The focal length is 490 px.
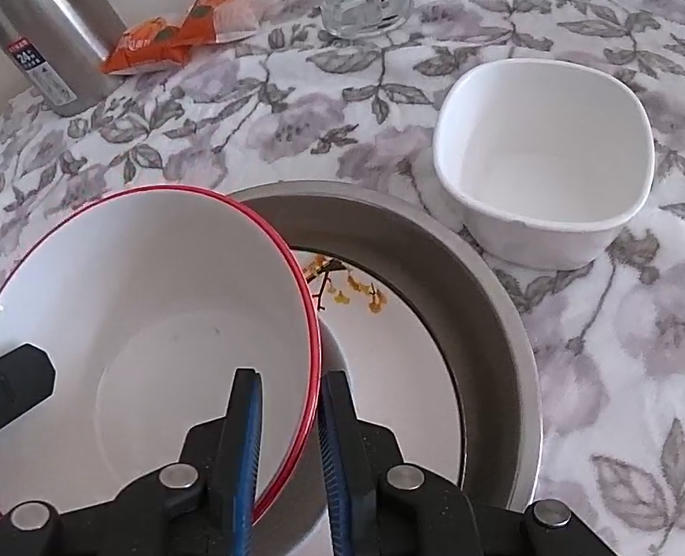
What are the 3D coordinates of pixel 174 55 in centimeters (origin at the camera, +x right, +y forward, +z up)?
(-15.7, 41.0, 21.5)

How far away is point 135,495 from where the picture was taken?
6.9 cm

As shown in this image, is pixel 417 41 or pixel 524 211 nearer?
pixel 524 211

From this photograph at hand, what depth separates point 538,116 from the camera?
251mm

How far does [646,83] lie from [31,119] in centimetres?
64.9

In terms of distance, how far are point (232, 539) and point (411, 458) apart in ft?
0.350

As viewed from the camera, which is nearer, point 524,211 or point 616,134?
point 616,134

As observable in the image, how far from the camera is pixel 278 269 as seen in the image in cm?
12.9

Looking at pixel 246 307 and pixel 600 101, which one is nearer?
pixel 246 307

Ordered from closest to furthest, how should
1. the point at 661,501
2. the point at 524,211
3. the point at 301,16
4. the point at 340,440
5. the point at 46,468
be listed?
the point at 340,440, the point at 46,468, the point at 661,501, the point at 524,211, the point at 301,16

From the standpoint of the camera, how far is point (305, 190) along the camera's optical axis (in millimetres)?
232

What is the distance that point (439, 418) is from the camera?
16.6cm

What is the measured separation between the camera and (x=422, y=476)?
0.082 meters

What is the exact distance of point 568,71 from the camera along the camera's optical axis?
0.223 meters

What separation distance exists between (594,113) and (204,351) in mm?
227

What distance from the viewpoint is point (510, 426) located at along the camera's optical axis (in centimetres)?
15.6

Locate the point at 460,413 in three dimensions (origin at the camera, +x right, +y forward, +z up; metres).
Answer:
(0.043, 0.163, -0.048)

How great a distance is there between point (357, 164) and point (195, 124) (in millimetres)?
156

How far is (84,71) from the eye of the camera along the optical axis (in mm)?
417

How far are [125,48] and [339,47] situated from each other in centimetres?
22.5

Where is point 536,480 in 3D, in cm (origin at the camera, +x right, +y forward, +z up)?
(6.6, 14.3, -6.8)

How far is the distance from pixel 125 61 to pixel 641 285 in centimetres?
47.8

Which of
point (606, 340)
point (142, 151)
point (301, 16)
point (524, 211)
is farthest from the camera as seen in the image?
point (301, 16)
